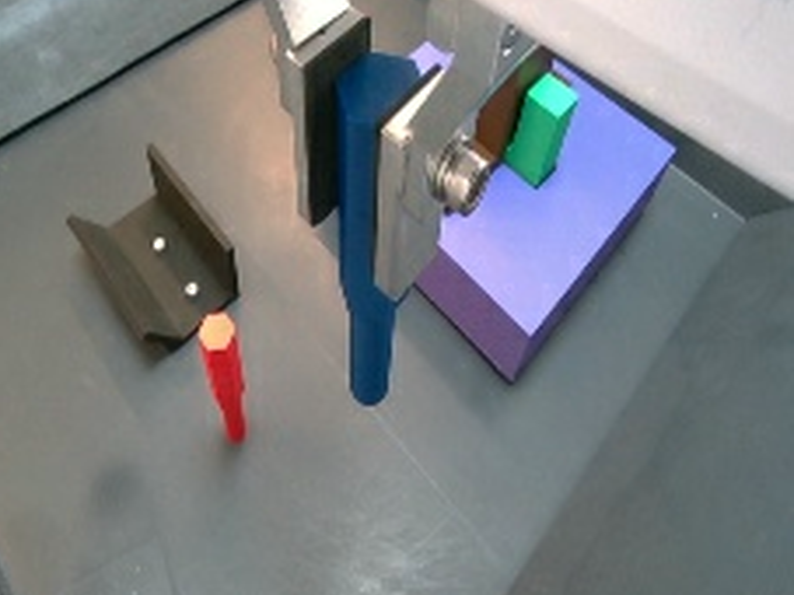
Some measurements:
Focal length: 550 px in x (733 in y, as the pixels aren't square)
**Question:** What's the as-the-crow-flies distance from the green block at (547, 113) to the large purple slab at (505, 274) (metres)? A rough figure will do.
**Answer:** 0.10m

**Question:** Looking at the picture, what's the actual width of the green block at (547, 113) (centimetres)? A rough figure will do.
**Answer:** 3cm

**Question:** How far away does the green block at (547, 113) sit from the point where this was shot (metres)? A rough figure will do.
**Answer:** 0.42m

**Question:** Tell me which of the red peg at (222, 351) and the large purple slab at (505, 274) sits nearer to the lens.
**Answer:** the red peg

